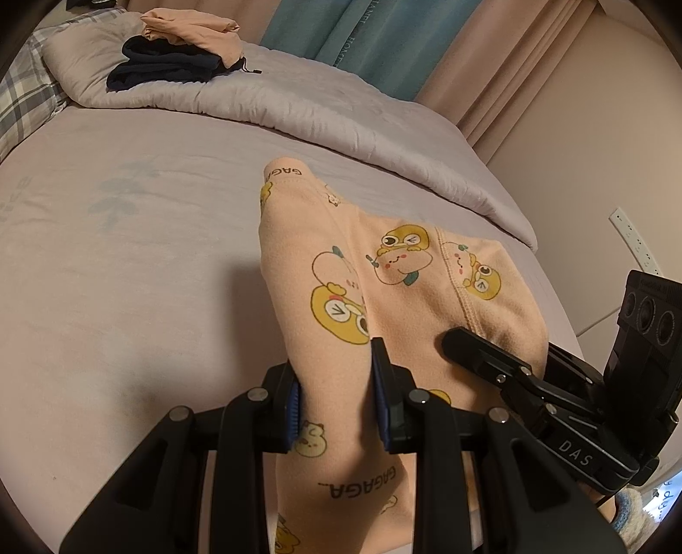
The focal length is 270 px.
Along the viewing direction, how far away is the pale pink bed sheet seen at (126, 264) in centimeters?
roughly 19.6 centimetres

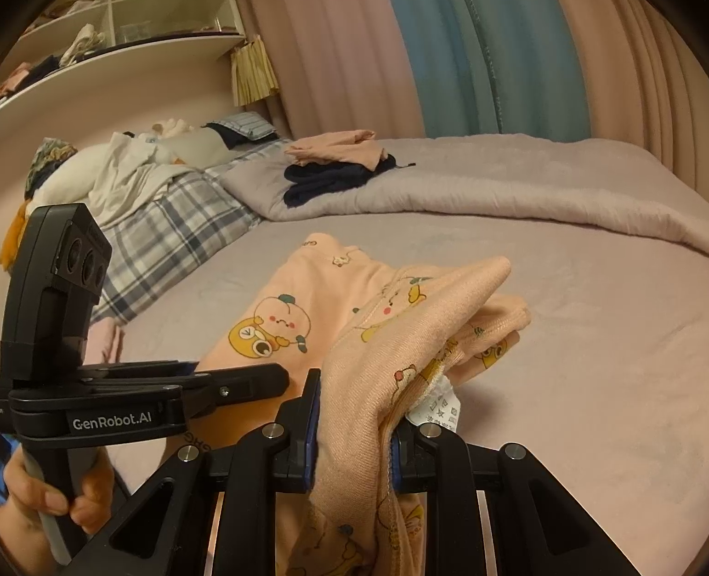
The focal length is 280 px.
Along the viewing direction, how far away is the white care label seen at (436, 408) in centimeters?
roughly 10.2 centimetres

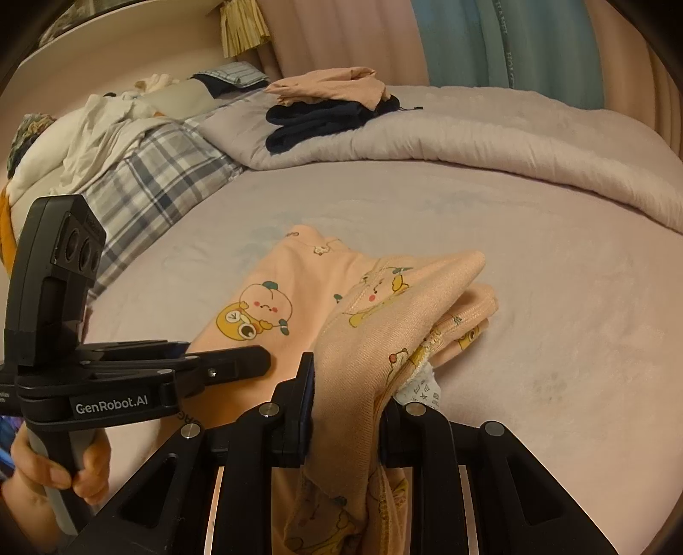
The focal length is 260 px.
Along the viewing direction, how far away is the point at (305, 70) in centimeters?
roughly 96.2 centimetres

